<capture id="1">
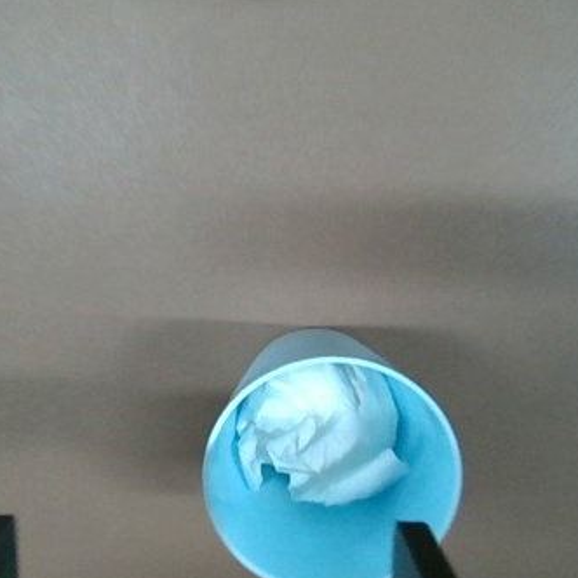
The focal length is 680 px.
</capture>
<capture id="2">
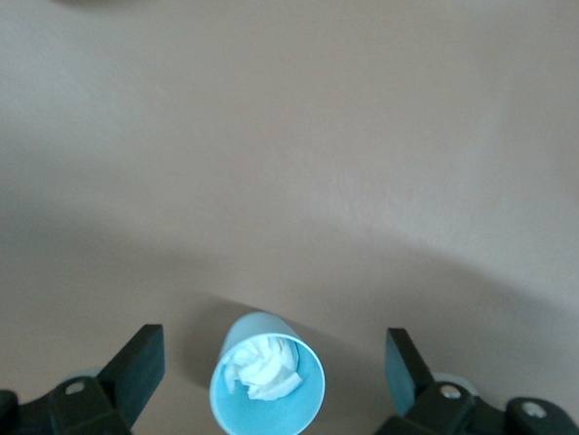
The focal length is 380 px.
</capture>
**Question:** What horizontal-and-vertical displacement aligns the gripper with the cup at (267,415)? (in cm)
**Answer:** left: 1.6 cm and down: 12.3 cm

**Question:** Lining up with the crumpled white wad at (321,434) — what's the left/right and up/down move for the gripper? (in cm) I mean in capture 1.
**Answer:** right: 3.7 cm and up: 0.9 cm

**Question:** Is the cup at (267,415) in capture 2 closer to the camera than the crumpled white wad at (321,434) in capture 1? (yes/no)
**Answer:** no

